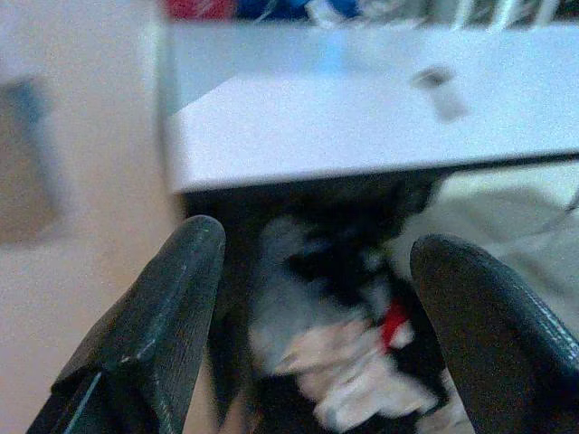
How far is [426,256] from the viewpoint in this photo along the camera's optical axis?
0.096 m

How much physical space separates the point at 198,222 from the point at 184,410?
43mm

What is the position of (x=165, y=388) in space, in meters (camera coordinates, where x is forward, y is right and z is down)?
(0.064, -0.023, 0.030)

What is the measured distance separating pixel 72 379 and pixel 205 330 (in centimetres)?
3.6

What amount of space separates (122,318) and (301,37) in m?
0.869

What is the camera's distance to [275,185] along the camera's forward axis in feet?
0.949

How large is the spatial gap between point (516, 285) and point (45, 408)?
3.26 inches

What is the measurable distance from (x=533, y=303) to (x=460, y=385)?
0.102 ft

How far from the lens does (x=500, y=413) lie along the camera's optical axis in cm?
7.0

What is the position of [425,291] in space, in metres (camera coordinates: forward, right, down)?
(0.100, 0.035, 0.021)

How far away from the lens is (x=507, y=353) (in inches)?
2.58

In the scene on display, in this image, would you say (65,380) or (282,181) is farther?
(282,181)

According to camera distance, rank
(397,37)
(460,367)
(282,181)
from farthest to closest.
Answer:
(397,37) → (282,181) → (460,367)

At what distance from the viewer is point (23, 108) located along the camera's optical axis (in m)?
0.292

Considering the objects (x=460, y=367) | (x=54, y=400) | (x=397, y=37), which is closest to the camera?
(x=54, y=400)

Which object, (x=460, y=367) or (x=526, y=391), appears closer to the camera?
(x=526, y=391)

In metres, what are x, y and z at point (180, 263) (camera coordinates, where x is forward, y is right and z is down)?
(0.075, -0.023, 0.010)

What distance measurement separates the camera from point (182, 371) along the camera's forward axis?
7.1cm

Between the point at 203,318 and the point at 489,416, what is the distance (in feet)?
0.209

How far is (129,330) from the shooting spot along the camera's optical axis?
0.060m

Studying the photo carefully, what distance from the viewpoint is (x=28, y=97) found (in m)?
0.289

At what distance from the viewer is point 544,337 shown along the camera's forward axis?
0.061 metres

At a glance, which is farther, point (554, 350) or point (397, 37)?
point (397, 37)
